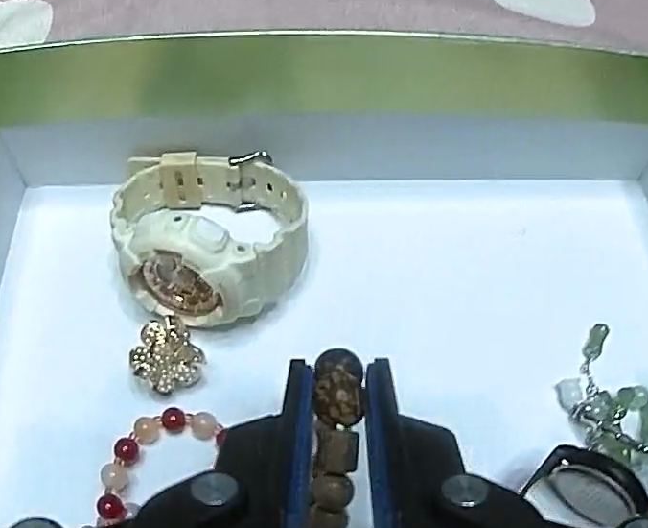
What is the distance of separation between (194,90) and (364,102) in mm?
58

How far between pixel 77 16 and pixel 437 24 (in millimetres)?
199

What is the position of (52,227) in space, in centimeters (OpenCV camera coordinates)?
(-10.6, -1.3, 21.3)

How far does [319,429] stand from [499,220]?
13.4 cm

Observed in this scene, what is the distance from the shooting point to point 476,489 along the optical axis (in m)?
0.080

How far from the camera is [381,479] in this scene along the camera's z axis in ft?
0.284

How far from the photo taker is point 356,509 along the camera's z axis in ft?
0.547

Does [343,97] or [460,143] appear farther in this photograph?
[460,143]

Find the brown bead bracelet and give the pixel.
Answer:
[336,434]

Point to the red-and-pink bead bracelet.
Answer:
(128,456)

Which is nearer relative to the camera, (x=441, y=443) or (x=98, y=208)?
(x=441, y=443)

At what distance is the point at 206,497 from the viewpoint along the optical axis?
0.260ft

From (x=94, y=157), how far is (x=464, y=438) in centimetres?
16.6

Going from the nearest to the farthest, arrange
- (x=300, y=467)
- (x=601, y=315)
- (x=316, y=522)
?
1. (x=300, y=467)
2. (x=316, y=522)
3. (x=601, y=315)

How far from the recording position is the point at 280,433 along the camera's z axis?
0.323 feet

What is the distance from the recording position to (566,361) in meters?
0.197

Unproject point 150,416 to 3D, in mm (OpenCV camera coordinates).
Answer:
(-55, 49, 180)

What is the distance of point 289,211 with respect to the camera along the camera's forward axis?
0.209 metres

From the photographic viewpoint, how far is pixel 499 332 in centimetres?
20.2
